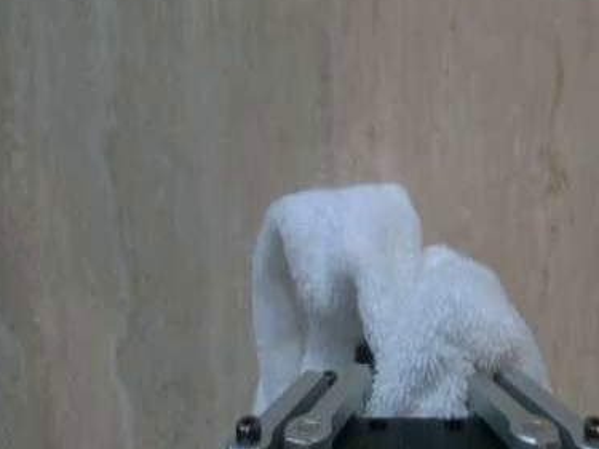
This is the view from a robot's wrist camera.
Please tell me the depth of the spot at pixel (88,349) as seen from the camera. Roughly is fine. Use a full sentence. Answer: Seen from the camera, the spot at pixel (88,349) lies at a depth of 28 cm.
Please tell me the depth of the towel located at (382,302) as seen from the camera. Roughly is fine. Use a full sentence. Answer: Seen from the camera, the towel located at (382,302) lies at a depth of 18 cm.
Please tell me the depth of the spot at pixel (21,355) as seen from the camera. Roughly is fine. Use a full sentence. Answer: Seen from the camera, the spot at pixel (21,355) lies at a depth of 28 cm.
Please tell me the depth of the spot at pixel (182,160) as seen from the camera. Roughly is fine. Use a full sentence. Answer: Seen from the camera, the spot at pixel (182,160) lies at a depth of 26 cm.
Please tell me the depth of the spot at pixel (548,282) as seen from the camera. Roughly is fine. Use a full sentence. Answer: Seen from the camera, the spot at pixel (548,282) lies at a depth of 26 cm.
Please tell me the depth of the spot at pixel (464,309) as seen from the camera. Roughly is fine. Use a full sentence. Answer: Seen from the camera, the spot at pixel (464,309) lies at a depth of 16 cm.
